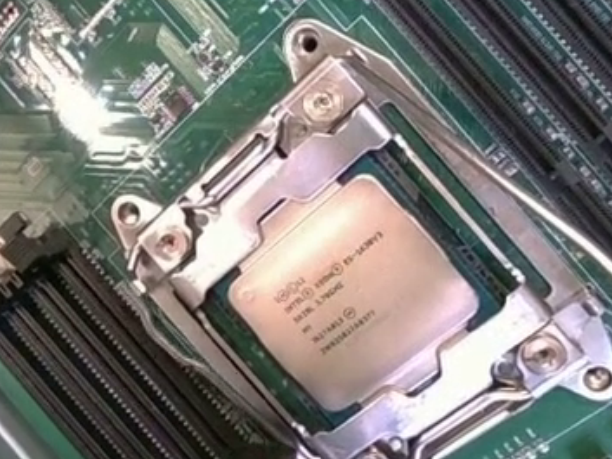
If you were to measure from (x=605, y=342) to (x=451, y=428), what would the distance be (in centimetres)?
3.6

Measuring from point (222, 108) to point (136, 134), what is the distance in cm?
2.2

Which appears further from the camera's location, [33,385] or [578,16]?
[33,385]

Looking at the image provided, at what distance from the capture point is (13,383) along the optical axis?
170mm

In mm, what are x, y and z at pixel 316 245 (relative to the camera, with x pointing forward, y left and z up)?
(148, -2, -3)

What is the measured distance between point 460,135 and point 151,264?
0.073m

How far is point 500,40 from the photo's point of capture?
5.64 inches

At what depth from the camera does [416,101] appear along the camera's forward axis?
146 mm

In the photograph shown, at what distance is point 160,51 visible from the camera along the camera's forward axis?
15.4 cm

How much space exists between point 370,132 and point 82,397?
0.097m

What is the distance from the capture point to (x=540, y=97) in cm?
14.3

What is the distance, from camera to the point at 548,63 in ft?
0.464

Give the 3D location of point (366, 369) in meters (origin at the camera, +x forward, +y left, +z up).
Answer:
(0.150, -0.013, -0.031)

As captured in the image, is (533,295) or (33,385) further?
(33,385)

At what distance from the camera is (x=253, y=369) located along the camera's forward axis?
0.520 ft

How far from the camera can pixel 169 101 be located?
15.6 centimetres

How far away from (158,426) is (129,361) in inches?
0.72

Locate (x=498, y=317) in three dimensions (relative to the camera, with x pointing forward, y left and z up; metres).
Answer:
(0.144, -0.039, -0.018)

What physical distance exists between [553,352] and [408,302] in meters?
0.031

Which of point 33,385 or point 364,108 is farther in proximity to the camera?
point 33,385

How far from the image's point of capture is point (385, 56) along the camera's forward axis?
14.8 cm
